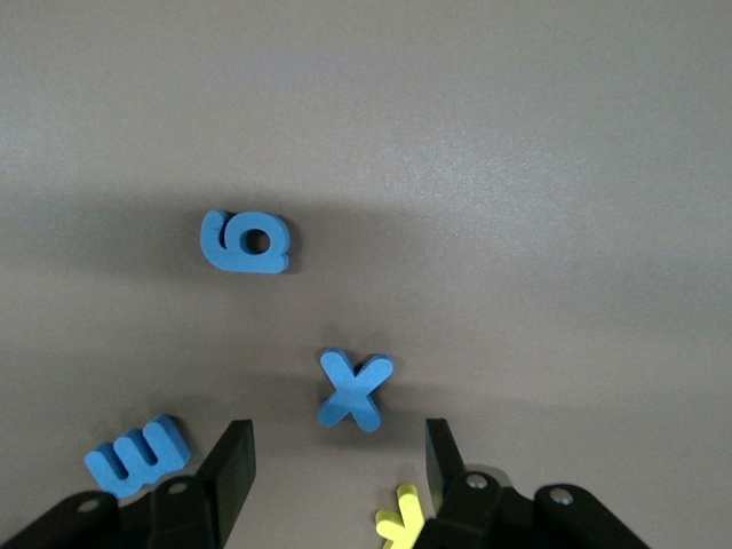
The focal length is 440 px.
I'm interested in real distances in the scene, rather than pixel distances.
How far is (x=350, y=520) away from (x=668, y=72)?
22.3cm

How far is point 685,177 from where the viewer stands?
0.570ft

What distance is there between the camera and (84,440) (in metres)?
0.185

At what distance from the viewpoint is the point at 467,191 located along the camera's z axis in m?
0.173

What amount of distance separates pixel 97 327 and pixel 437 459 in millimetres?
143

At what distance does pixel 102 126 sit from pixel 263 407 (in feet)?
0.419

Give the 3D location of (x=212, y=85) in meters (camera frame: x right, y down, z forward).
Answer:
(-0.059, -0.073, 0.167)

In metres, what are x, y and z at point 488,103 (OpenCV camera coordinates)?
(0.046, -0.066, 0.169)

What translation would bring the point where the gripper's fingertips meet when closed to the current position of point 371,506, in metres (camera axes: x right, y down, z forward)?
(0.012, 0.040, 0.027)

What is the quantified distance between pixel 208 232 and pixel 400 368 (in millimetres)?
93

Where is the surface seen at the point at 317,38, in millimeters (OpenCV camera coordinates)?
(-19, -89, 165)

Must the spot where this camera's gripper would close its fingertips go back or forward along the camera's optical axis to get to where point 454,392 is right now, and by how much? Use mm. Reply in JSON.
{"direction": "forward", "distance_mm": 21}

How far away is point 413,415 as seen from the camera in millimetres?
186

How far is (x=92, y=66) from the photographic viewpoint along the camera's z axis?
165 mm

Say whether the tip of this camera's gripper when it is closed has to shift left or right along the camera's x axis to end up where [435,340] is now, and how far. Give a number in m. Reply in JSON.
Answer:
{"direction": "right", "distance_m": 0.038}

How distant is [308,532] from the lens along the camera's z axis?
0.630ft

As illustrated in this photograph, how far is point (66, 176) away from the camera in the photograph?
0.559ft

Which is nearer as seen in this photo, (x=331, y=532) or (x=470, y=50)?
(x=470, y=50)

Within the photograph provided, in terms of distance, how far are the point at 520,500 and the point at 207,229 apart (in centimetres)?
13.8

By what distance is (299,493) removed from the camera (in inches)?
7.47

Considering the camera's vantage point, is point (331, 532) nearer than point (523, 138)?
No

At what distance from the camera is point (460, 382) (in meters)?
0.184

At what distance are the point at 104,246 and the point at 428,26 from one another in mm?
151

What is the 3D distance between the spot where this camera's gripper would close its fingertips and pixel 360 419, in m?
0.018
